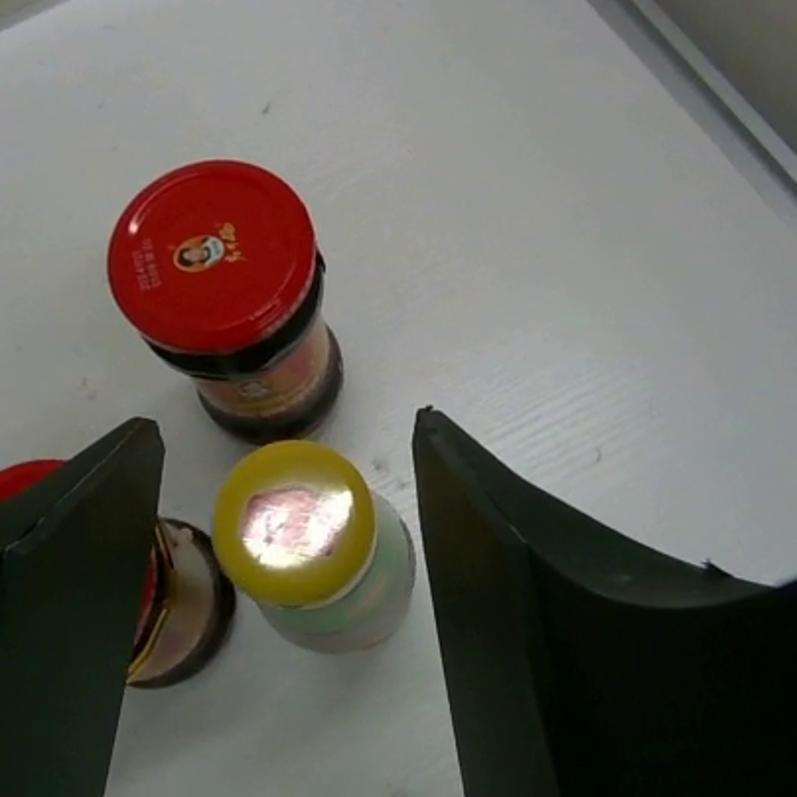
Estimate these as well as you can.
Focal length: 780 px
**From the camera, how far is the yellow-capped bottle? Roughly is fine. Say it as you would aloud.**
Seventeen centimetres

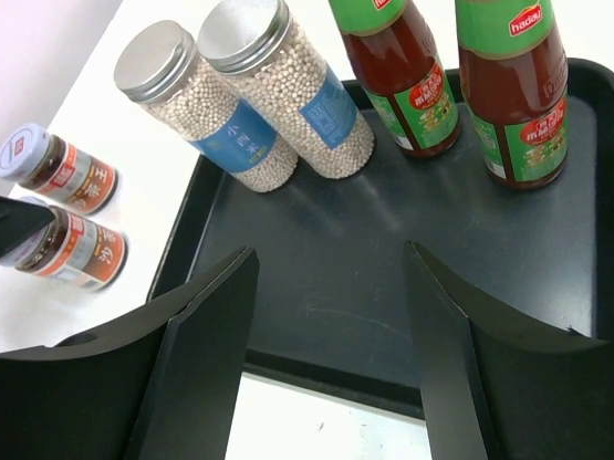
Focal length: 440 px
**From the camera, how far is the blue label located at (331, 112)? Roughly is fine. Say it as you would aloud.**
Thirty centimetres

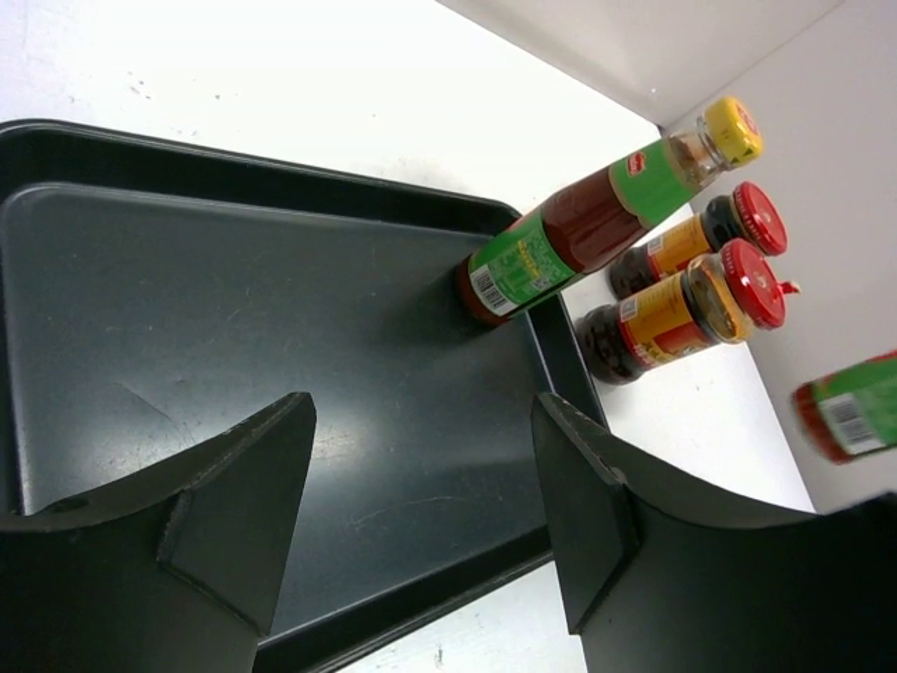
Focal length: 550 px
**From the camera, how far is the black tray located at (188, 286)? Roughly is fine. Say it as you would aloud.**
Twenty-six centimetres

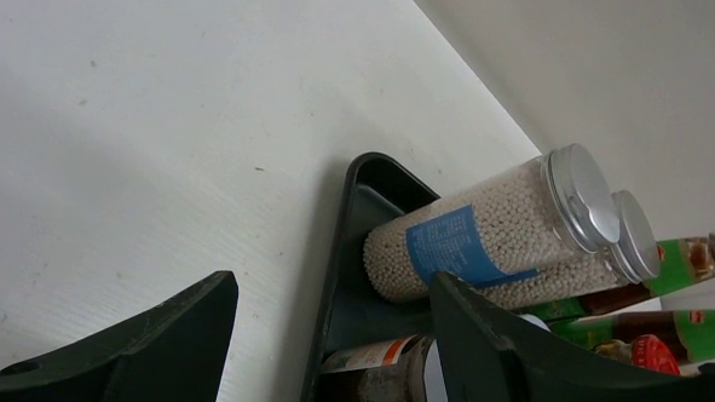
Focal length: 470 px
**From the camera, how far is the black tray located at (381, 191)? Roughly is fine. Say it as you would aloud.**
Thirty-seven centimetres

